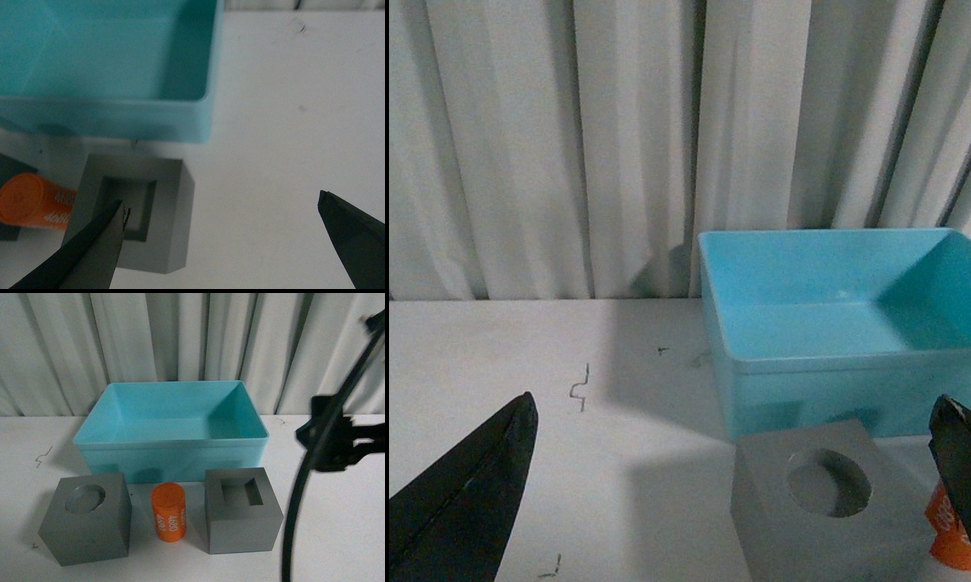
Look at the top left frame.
Query: Along the approach direction, how far must the gripper still advance to reach the square-recess cube seen at column 135, row 211? (in cm) Digits only.
Result: 8.0
Query: What is the lateral distance, with direction, from the gripper tips to the square-recess cube seen at column 135, row 211? (in cm) Digits only. Count right as positive.
Result: -5.9
